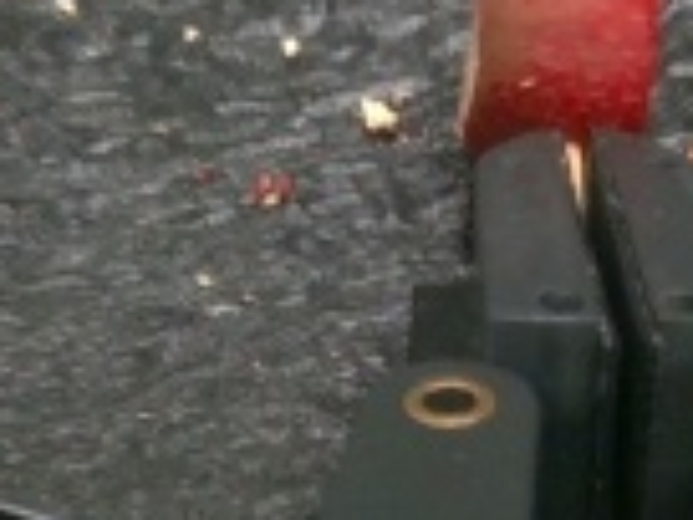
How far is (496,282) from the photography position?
3.17 inches

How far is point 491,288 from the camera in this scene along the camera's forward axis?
3.15 inches

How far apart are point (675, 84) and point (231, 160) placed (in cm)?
5.5

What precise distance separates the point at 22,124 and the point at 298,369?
4.4 cm

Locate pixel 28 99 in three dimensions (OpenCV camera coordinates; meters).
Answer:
(-0.036, -0.019, 0.131)

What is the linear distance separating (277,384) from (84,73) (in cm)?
4.7

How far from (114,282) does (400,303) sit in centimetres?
3.0

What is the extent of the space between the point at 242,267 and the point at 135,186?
1.6 centimetres

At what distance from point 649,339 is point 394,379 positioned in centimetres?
1.8

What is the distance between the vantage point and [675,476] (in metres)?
0.077

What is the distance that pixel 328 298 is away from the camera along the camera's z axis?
0.120 meters

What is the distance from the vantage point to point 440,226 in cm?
12.4

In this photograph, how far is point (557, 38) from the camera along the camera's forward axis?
9.4 cm

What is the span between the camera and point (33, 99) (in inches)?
5.15

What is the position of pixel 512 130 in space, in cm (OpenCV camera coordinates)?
(1.6, -1.3, 10.6)

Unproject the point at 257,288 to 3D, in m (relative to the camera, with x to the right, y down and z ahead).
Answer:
(-0.009, 0.003, 0.121)

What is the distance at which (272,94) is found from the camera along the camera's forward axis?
0.134 meters

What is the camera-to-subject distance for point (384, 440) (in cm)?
6.9
